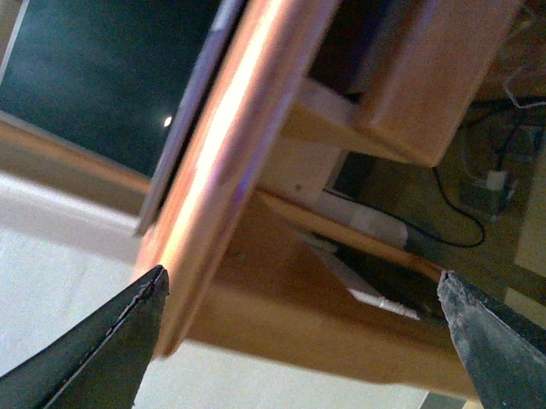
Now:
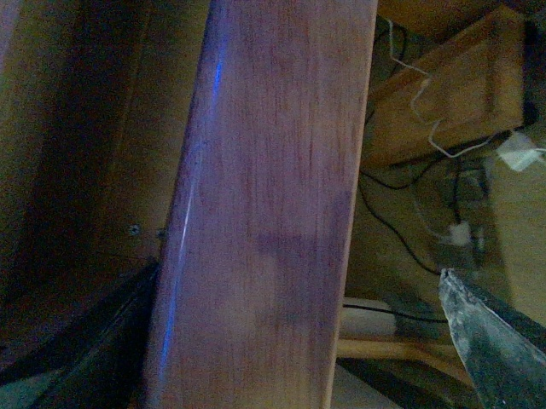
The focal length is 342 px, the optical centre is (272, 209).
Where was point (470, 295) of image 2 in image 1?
on the gripper
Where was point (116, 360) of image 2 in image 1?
on the gripper
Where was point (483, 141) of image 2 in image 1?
out of view
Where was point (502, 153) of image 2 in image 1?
out of view
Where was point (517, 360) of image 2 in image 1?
on the gripper
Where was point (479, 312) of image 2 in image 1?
on the gripper
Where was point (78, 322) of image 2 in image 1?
on the gripper
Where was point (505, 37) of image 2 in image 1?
out of view
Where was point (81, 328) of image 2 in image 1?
on the gripper
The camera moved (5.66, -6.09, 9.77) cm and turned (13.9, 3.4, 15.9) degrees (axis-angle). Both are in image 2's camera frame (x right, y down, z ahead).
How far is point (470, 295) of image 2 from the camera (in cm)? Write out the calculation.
In image 1: it moves with the camera, so can't triangulate
Depth ~ 8.7 cm
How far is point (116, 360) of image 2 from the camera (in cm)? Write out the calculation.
In image 1: it moves with the camera, so can't triangulate
Depth ~ 7.5 cm
